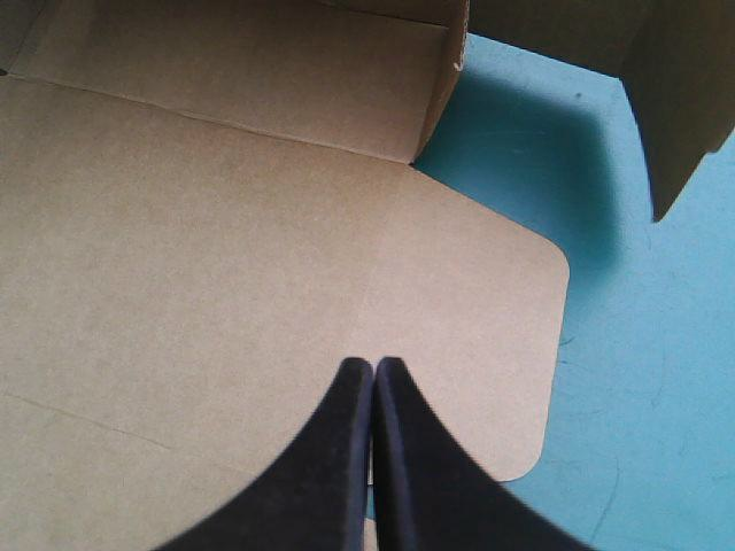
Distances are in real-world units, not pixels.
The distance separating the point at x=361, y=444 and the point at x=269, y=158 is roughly 10.5 in.
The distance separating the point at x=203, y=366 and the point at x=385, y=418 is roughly 8.2 in.
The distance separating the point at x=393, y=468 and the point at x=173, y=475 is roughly 8.4 in.
